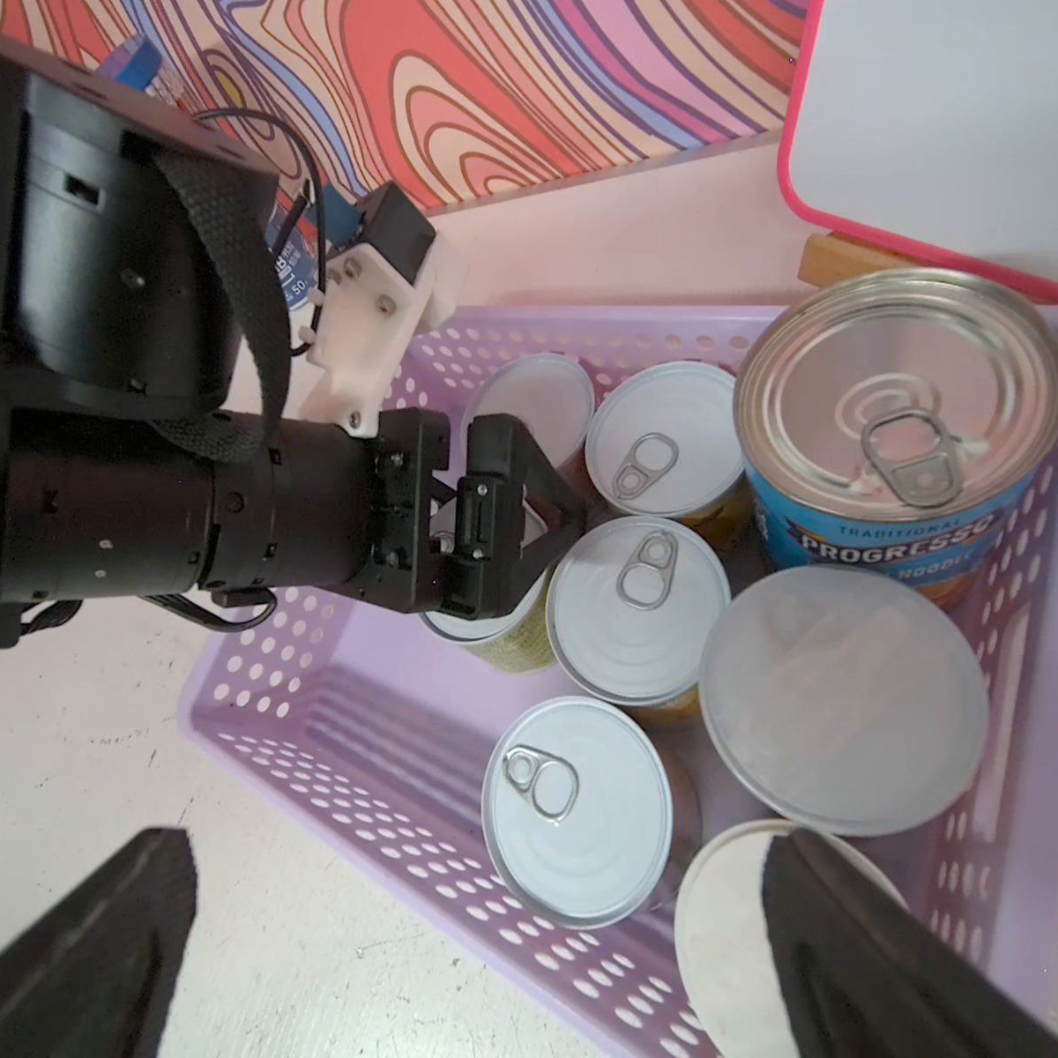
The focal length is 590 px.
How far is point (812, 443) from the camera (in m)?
0.192
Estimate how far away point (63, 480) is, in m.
0.152
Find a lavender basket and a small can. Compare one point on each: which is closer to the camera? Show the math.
Lavender basket: pixel (308, 703), depth ≈ 37.1 cm
Small can: pixel (637, 600), depth ≈ 24.9 cm
Comparison: 24.9 < 37.1
Closer: small can
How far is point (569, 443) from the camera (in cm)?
29.7
